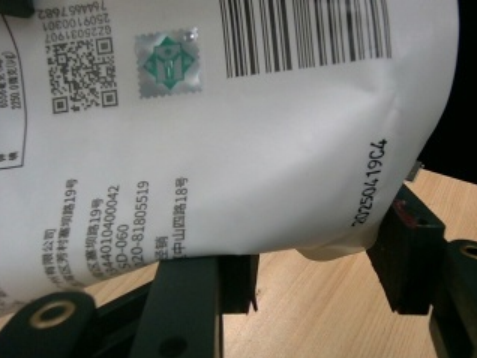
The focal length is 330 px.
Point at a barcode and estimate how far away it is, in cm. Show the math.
Pixel: (285, 35)
Endpoints: (223, 39), (388, 25)
Span in the image = √((388 − 223)² + (39 − 25)²) = 166 px
Real span ≈ 2.8 cm
Depth = focal length × real span ÷ span in the image = 330 × 2.8 ÷ 166 = 5.6 cm
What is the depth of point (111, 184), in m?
0.058
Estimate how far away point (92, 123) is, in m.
0.059
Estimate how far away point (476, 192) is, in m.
0.317
